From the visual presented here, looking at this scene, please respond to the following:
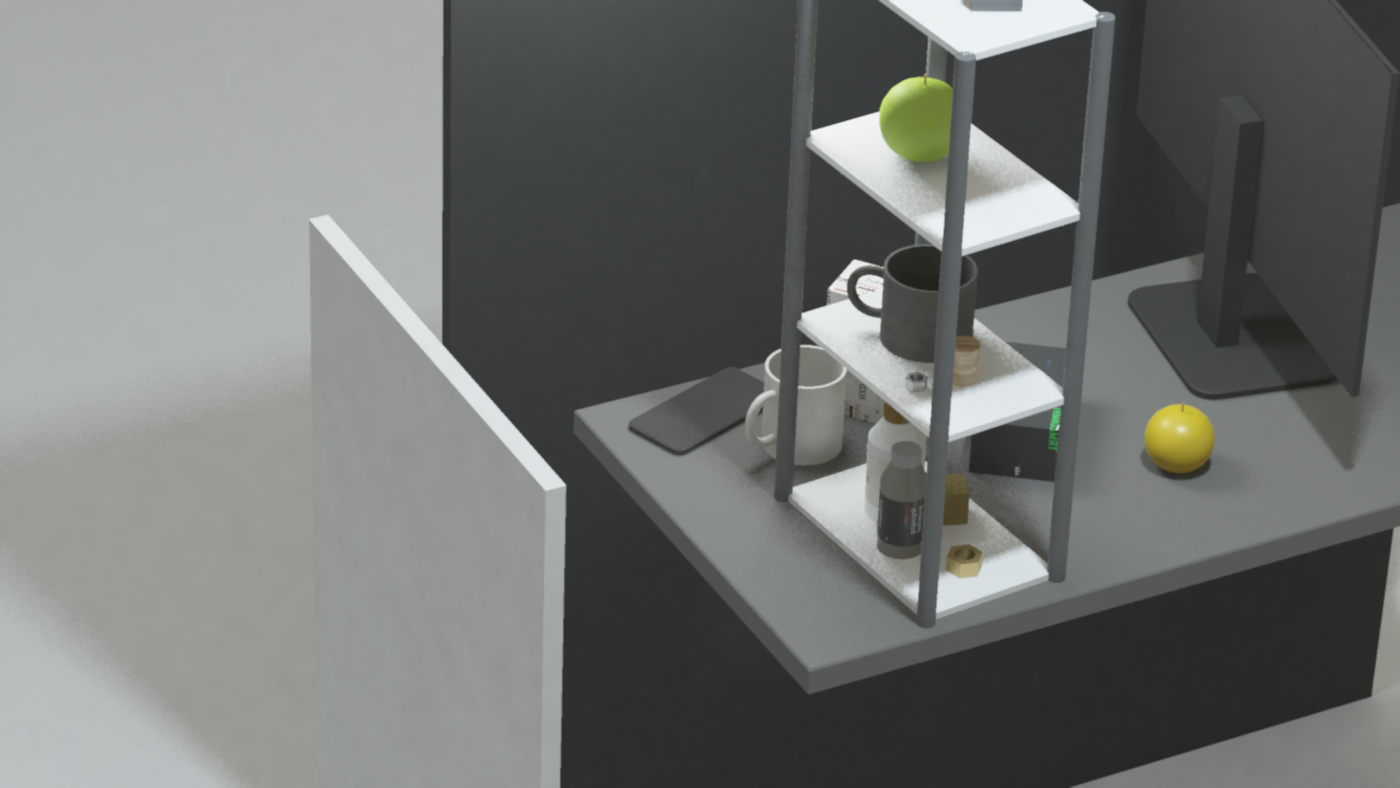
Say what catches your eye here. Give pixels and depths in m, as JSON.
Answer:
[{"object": "monitor", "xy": [1270, 188], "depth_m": 4.879}]

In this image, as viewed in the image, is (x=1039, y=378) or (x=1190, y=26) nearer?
(x=1039, y=378)

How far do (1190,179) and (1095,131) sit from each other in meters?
0.73

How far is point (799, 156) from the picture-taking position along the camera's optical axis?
454.2 cm

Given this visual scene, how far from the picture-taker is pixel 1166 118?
513.6cm

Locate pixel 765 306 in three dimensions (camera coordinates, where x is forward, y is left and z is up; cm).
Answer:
(531.5, -7.3, 9.8)

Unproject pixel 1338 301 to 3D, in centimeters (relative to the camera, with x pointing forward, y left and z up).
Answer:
(474.6, -63.7, 9.2)

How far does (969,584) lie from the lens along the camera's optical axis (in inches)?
182.24

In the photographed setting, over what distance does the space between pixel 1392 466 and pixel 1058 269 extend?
747 millimetres

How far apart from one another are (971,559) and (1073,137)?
90.8cm

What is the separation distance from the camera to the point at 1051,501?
477.0 centimetres

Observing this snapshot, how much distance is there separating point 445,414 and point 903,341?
1.537ft

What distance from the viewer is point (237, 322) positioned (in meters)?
6.82

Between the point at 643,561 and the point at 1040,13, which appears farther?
the point at 643,561

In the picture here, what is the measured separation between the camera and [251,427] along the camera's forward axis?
6.58 m

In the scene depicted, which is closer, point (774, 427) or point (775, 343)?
point (774, 427)

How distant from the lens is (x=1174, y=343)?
16.450ft

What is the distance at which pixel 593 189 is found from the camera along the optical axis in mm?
5118
